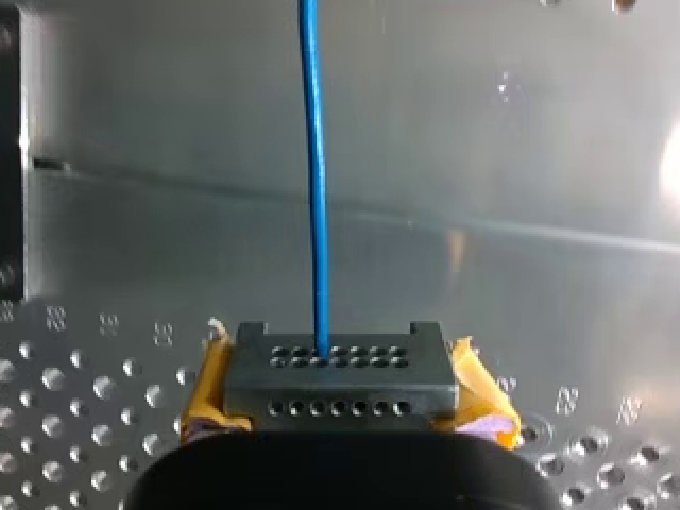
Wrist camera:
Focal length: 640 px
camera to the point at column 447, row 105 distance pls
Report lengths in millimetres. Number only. 196
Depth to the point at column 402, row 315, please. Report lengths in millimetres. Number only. 213
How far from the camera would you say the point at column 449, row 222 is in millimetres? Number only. 204
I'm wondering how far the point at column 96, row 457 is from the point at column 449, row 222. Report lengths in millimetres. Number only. 159
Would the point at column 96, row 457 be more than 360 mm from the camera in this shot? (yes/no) No.
